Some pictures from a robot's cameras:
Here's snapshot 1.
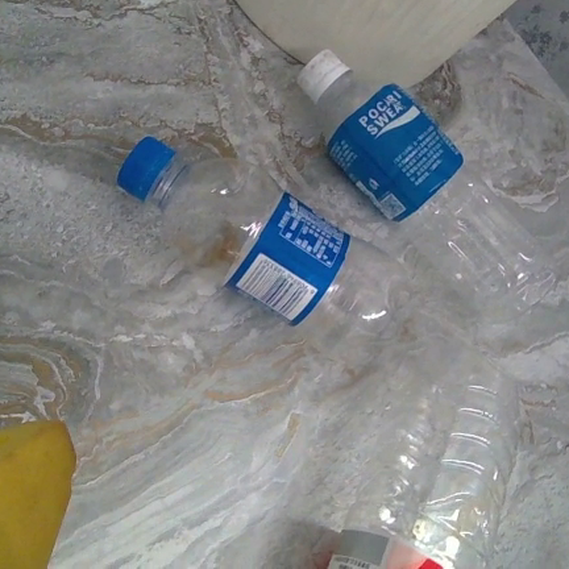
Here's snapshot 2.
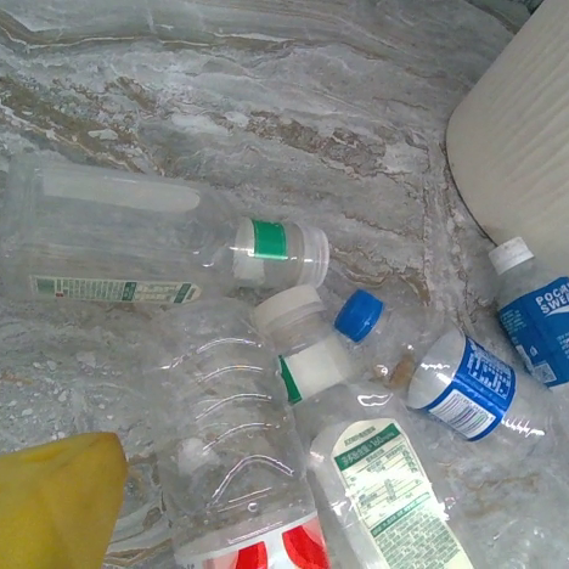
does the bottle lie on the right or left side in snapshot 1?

Right.

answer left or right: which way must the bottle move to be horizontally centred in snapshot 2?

Right.

